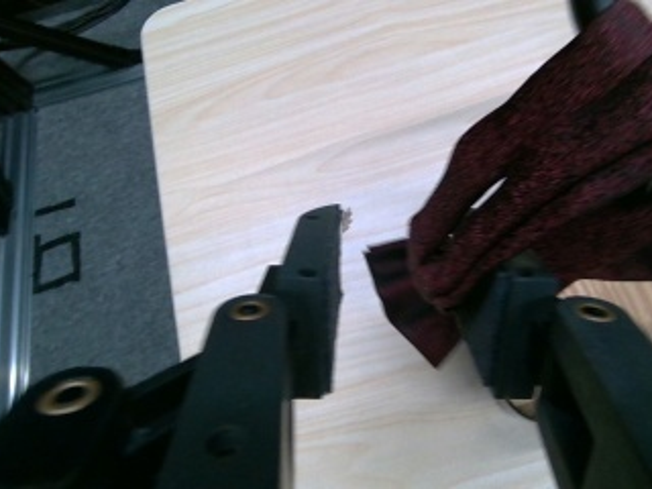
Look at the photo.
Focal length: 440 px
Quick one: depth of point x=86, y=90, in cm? Maybe 117.4 cm.
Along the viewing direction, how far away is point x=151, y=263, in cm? 97.1 cm, roughly.
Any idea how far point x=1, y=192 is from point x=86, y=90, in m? Around 0.322 m.
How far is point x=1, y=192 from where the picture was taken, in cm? I'd say 106.8 cm.
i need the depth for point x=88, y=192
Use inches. About 42.1 in.
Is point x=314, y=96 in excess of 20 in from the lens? No.
